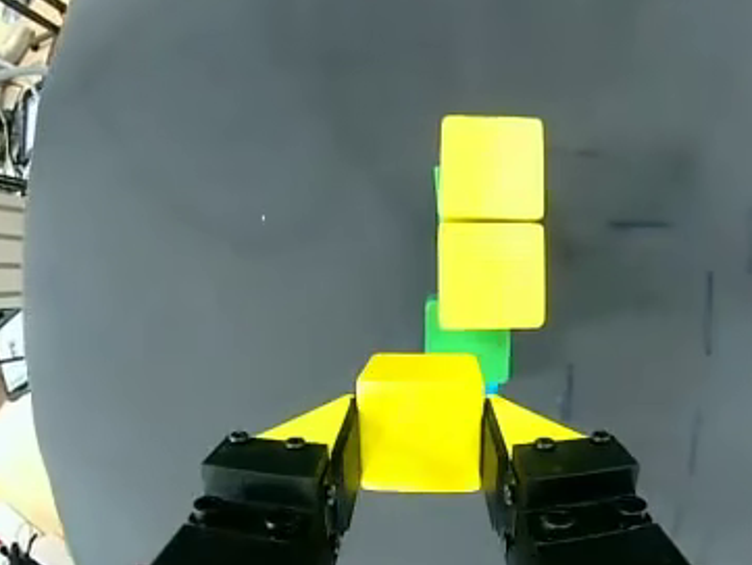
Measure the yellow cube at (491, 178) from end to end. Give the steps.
True size: about 3.0 cm
Endpoints: (491, 117), (491, 219)
Size in pixels = 219 - 117 = 102 px
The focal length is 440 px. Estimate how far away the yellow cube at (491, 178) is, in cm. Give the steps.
Distance = focal length * true size / size in pixels = 440 * 3.0 / 102 = 12.9 cm
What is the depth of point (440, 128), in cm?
21.5
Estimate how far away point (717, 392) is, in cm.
20.2
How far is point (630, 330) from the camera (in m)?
0.21
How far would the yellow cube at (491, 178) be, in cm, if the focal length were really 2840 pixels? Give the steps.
Distance = focal length * true size / size in pixels = 2840 * 3.0 / 102 = 83.5 cm
